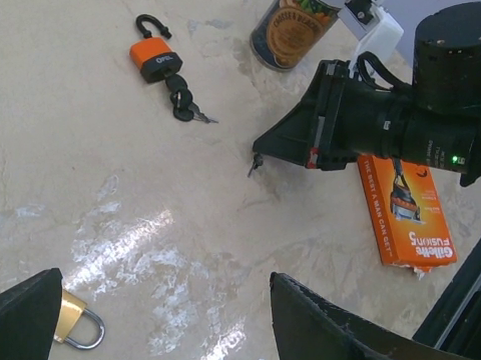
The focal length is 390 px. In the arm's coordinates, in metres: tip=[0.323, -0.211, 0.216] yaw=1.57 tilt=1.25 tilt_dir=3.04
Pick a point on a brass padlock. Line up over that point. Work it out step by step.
Brass padlock: at (73, 307)
Where the gripper would land: (98, 332)
Error right in the picture ≈ -0.023 m
Error up in the picture ≈ 0.018 m
Picture right, in the arm's axes = (cos(yaw), sin(yaw)) = (cos(1.57), sin(1.57)) = (0.001, 1.000)
Picture up, in the arm's axes = (-sin(yaw), cos(yaw)) = (-1.000, 0.001)
Move = error right × picture right + error up × picture up = -0.023 × (0.001, 1.000) + 0.018 × (-1.000, 0.001) = (-0.018, -0.023) m
Target = tip + move = (0.323, -0.211) + (-0.018, -0.023) = (0.305, -0.234) m
Length of the move = √((-0.018)² + (-0.023)²) = 0.029 m
Lined up to begin with (within 0.02 m)? 0.029 ≥ 0.02, so no
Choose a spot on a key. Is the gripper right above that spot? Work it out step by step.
Key: at (200, 117)
Where the gripper would land: (98, 332)
Error right in the picture ≈ 0.092 m
Error up in the picture ≈ 0.234 m
Picture right, in the arm's axes = (cos(yaw), sin(yaw)) = (cos(1.57), sin(1.57)) = (0.001, 1.000)
Picture up, in the arm's axes = (-sin(yaw), cos(yaw)) = (-1.000, 0.001)
Move = error right × picture right + error up × picture up = 0.092 × (0.001, 1.000) + 0.234 × (-1.000, 0.001) = (-0.234, 0.092) m
Target = tip + move = (0.323, -0.211) + (-0.234, 0.092) = (0.089, -0.119) m
Length of the move = √((-0.234)² + 0.092²) = 0.251 m
Lined up (within 0.02 m)? 0.251 ≥ 0.02, so no
